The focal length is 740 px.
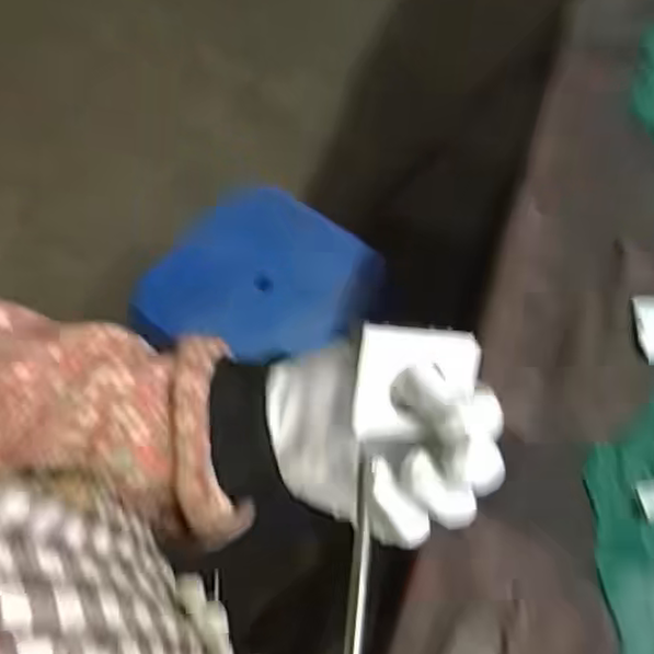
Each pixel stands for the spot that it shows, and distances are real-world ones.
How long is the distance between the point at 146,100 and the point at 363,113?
1.734ft

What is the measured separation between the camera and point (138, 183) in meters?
1.871

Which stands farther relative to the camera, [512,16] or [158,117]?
[158,117]

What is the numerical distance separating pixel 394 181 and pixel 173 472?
152.2 cm

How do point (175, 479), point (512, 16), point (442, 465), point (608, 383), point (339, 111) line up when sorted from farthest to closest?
point (339, 111) > point (512, 16) > point (608, 383) > point (175, 479) > point (442, 465)

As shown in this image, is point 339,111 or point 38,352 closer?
point 38,352

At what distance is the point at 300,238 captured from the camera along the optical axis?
1.023 metres

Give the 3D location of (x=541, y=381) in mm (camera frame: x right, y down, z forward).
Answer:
(167, 42, 558)

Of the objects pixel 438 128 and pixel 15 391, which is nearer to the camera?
pixel 15 391

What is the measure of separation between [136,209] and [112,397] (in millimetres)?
1596

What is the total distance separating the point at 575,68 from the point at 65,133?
4.690 feet

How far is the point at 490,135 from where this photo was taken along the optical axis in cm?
168.7

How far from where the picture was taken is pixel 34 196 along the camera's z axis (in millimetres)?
1840

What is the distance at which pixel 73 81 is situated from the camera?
186.4 cm

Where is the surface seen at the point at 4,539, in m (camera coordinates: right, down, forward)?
(-0.085, 0.057, 0.204)

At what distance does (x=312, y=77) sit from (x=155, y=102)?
0.387 m

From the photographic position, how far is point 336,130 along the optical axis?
5.930ft

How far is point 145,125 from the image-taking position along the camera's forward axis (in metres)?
1.868

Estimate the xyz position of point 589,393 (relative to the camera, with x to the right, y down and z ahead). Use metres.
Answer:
(0.204, 0.052, 0.553)

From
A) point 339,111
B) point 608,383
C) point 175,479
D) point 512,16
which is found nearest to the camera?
point 175,479

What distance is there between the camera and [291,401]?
374 mm

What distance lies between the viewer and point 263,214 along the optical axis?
1026 mm

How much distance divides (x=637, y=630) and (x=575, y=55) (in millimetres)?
551
